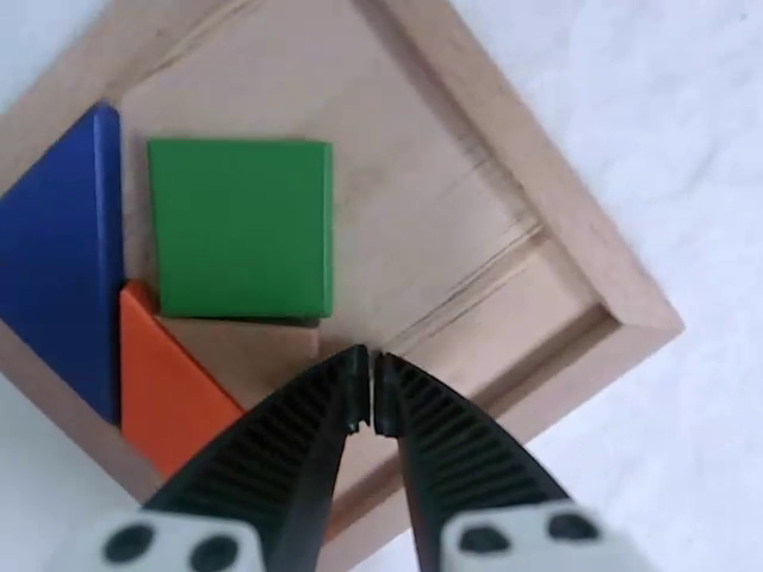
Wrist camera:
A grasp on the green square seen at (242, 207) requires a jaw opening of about 36 mm.
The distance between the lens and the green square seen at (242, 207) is 110 mm.
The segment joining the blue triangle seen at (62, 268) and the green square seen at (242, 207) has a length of 41 mm.
